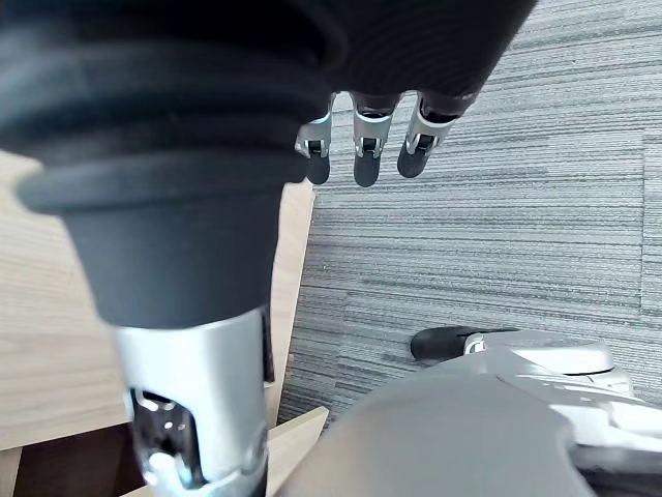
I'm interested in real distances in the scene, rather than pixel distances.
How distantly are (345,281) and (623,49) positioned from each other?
656mm

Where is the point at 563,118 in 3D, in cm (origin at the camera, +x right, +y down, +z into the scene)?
(43.5, -25.6, 55.1)

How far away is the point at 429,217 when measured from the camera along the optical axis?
0.62m

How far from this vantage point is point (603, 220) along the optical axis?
49.8 centimetres

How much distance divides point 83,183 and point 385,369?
61.3 cm

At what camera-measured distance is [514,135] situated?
0.58 meters

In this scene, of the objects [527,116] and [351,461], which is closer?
[351,461]

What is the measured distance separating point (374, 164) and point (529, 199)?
50.3 cm

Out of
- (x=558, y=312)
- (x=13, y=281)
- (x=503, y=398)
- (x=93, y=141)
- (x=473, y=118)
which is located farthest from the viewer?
(x=473, y=118)

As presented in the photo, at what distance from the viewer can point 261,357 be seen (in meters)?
0.06

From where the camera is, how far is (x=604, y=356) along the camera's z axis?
0.33 metres

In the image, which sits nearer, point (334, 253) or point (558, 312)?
point (558, 312)

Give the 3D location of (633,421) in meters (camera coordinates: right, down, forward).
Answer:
(0.135, 0.070, 0.130)

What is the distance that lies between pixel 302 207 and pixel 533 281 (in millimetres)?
464

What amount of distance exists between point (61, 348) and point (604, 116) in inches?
32.89

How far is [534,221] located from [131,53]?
64.0 centimetres

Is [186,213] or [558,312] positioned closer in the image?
[186,213]

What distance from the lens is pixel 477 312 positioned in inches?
21.63

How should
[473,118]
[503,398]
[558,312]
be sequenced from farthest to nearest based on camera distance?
[473,118]
[558,312]
[503,398]

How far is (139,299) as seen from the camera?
0.05m

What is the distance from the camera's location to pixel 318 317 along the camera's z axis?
2.208 ft

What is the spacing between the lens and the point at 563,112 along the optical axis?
0.55m

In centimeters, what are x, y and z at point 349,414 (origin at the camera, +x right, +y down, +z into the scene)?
(0.8, 4.6, 9.2)
